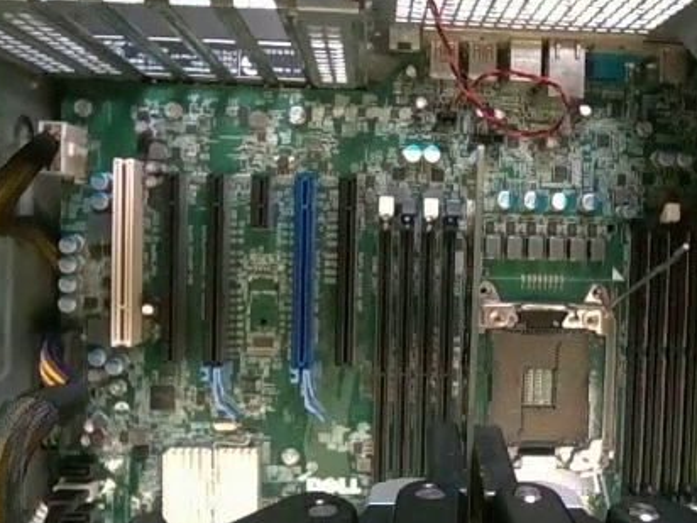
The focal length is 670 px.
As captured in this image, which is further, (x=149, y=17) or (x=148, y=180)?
(x=148, y=180)

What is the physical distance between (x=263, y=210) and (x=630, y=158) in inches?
7.16

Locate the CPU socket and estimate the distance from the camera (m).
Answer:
(543,379), 0.323 m

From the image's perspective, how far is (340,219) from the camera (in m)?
0.317

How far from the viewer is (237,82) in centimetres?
31.9

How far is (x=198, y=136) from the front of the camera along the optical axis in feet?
1.074

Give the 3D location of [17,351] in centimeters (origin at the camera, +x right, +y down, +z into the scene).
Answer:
(-14.7, 4.0, 31.1)

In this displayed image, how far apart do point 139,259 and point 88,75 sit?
8.8cm

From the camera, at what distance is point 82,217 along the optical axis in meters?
0.330

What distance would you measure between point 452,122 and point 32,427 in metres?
0.213

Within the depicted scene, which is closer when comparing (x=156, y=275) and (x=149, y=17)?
(x=149, y=17)

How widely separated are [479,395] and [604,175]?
0.126 meters

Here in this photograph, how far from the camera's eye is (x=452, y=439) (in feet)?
0.469

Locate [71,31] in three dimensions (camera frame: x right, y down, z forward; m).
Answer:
(-0.101, -0.084, 0.252)

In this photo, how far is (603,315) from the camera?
0.320 m

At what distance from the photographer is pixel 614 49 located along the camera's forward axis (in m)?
0.301

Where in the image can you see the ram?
(476, 286)

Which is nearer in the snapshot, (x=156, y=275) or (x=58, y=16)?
(x=58, y=16)

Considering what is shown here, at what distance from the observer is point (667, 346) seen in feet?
1.051
